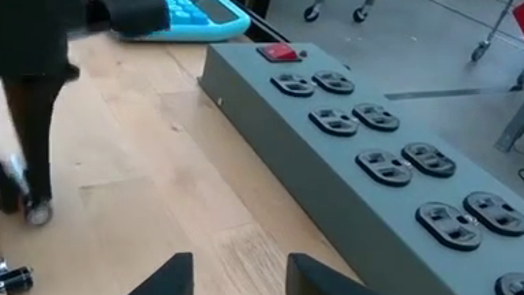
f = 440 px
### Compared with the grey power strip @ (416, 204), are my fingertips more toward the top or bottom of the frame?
Bottom

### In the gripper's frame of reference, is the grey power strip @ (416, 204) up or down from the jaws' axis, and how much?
Down by 3.3 cm

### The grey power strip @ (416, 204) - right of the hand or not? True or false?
True

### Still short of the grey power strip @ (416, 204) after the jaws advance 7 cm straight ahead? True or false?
True

